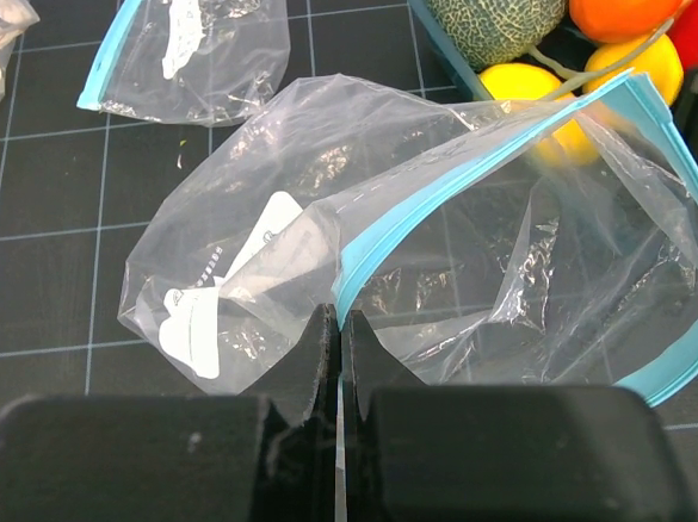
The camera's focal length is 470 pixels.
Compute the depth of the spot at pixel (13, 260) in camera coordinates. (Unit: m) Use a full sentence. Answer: The spot at pixel (13, 260) has a depth from the camera of 0.421 m.
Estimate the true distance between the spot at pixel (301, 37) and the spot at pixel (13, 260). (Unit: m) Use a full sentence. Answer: The actual distance between the spot at pixel (301, 37) and the spot at pixel (13, 260) is close to 0.347 m.
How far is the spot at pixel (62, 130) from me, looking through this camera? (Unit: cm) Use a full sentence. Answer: The depth of the spot at pixel (62, 130) is 46.0 cm.
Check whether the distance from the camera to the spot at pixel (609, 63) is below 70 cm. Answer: Yes
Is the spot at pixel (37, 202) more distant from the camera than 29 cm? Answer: Yes
